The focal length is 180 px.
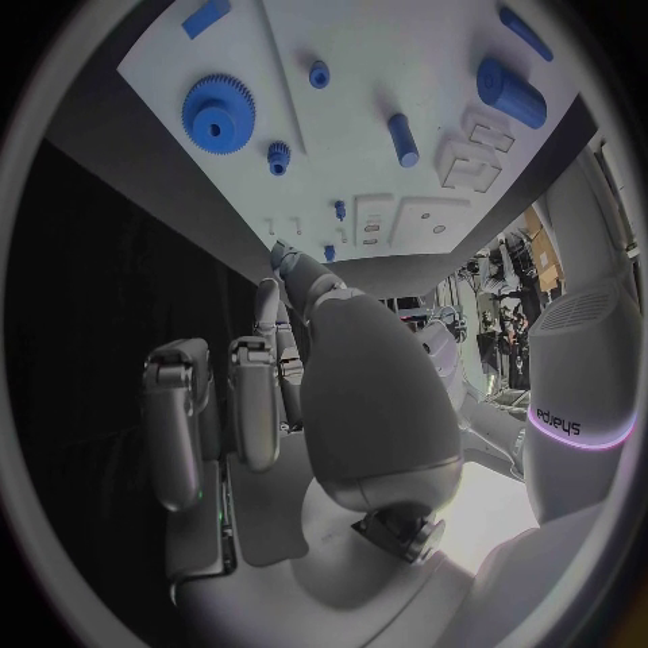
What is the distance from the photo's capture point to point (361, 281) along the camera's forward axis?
504 millimetres

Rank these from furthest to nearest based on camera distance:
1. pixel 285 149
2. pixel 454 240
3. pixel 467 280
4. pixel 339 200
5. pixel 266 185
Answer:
pixel 467 280
pixel 454 240
pixel 339 200
pixel 266 185
pixel 285 149

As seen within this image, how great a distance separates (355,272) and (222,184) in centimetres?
34.3

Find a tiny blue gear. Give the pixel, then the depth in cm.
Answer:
(280,158), 13.3 cm

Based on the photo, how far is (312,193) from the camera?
0.649 feet

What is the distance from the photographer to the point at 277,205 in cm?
21.3

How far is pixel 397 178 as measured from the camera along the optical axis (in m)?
0.17

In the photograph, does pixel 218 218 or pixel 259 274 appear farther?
pixel 259 274

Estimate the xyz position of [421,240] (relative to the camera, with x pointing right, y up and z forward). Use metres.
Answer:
(0.188, 0.121, 0.291)

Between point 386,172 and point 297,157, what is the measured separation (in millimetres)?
96

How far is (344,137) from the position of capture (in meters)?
0.12

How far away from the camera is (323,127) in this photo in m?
0.11

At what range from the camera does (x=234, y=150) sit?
0.12 m

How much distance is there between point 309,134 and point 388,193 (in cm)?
12.3

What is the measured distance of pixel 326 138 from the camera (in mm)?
123

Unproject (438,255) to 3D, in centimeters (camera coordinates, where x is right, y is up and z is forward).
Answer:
(27.2, 12.4, 35.6)

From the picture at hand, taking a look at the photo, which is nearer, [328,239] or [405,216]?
[405,216]

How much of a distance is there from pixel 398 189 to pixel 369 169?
5.2 cm
